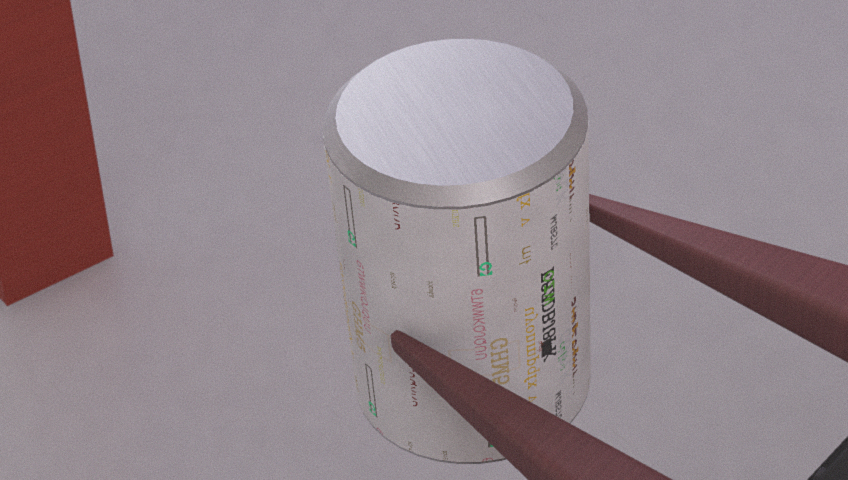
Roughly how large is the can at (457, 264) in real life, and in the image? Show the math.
Physical span ≈ 12.6 cm
Edge pixels: (455, 39), (459, 463)
Span in the image = sqrt((459 - 455)^2 + (463 - 39)^2) = 424 px
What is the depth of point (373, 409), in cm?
57.1
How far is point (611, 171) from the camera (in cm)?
259.5
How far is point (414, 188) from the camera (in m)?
0.499
